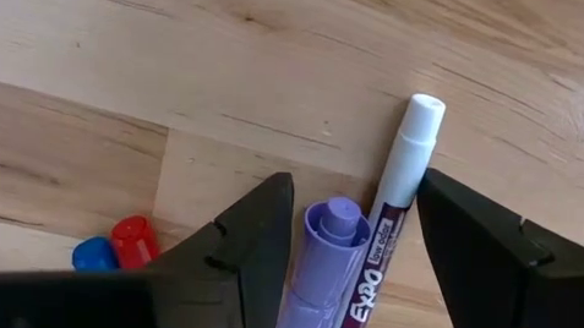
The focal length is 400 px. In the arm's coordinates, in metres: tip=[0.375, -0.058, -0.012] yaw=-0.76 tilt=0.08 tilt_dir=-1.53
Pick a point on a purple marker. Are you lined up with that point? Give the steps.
Purple marker: pixel (334, 222)
Going straight down, the gripper lands at: (357, 184)
Gap right in the image ≈ -0.007 m
Gap up in the image ≈ -0.004 m
Image right, in the arm's axes = (cos(yaw), sin(yaw)) = (cos(-0.76), sin(-0.76)) = (0.725, -0.689)
Image up, in the arm's axes = (-sin(yaw), cos(yaw)) = (0.689, 0.725)
Move = gap right × image right + gap up × image up = -0.007 × (0.725, -0.689) + (-0.004) × (0.689, 0.725) = (-0.008, 0.002) m
New position = tip + move = (0.375, -0.058) + (-0.008, 0.002) = (0.367, -0.056) m
Length of the move = √((-0.008)² + 0.002²) = 0.008 m
Lined up (within 0.02 m)? 0.008 < 0.02, so yes
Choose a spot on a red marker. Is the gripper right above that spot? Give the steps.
Red marker: pixel (134, 238)
Going straight down, the gripper lands at: (357, 184)
Gap right in the image ≈ -0.060 m
Gap up in the image ≈ -0.010 m
Image right, in the arm's axes = (cos(yaw), sin(yaw)) = (cos(-0.76), sin(-0.76)) = (0.725, -0.689)
Image up, in the arm's axes = (-sin(yaw), cos(yaw)) = (0.689, 0.725)
Move = gap right × image right + gap up × image up = -0.060 × (0.725, -0.689) + (-0.010) × (0.689, 0.725) = (-0.050, 0.034) m
New position = tip + move = (0.375, -0.058) + (-0.050, 0.034) = (0.325, -0.024) m
Length of the move = √((-0.050)² + 0.034²) = 0.060 m
Lined up (within 0.02 m)? 0.060 ≥ 0.02, so no
